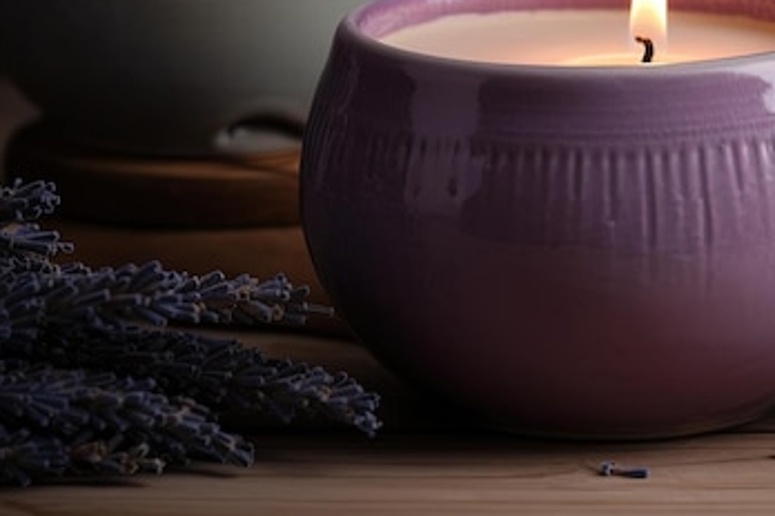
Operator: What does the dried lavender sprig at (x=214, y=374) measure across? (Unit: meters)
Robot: 0.012 m
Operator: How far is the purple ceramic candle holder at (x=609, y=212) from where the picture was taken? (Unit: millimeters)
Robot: 611 mm
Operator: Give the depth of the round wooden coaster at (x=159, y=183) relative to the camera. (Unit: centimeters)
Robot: 73.5 cm
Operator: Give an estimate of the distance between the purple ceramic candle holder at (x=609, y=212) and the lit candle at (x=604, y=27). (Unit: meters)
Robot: 0.093 m
